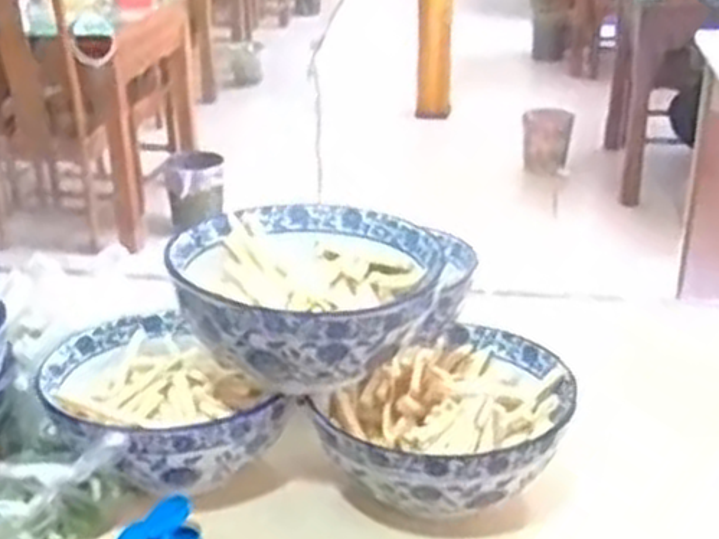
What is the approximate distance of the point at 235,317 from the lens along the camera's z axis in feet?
2.199

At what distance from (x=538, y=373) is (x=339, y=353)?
19.4cm

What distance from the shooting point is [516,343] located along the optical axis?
2.696 feet

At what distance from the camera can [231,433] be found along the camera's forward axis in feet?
2.357

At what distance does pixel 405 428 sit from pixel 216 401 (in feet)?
0.495

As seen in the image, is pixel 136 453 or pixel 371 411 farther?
pixel 371 411

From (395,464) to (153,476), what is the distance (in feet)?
0.569

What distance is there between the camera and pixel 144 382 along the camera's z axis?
31.47 inches

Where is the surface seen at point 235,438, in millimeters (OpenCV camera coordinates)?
(-86, 118, 722)

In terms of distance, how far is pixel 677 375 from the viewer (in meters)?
1.144

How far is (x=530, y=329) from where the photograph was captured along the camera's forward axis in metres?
1.176

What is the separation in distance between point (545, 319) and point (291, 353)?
0.578 metres

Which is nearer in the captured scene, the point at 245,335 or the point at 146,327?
the point at 245,335

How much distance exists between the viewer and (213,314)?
676 millimetres

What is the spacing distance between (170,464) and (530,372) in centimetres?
28.1

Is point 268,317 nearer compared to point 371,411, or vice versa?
point 268,317

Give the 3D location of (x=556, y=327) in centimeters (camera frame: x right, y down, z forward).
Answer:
(21.7, 6.6, 117.1)

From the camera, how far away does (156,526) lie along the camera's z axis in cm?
70.6

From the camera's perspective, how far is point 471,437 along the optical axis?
74.3 cm

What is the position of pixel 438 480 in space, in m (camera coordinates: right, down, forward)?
(0.052, 0.139, 0.683)

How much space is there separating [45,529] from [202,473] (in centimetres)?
11.6
